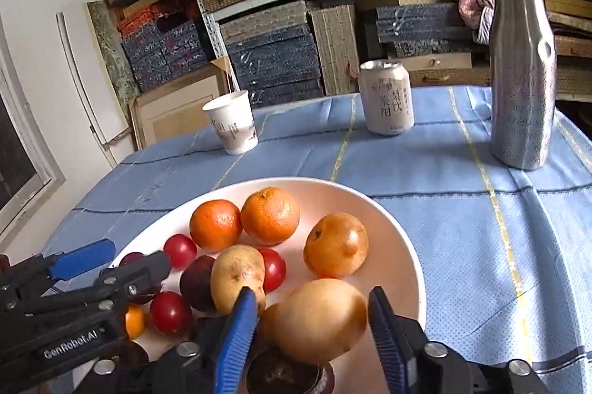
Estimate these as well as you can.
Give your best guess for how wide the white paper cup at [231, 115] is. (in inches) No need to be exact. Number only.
2

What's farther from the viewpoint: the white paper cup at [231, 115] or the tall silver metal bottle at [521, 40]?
white paper cup

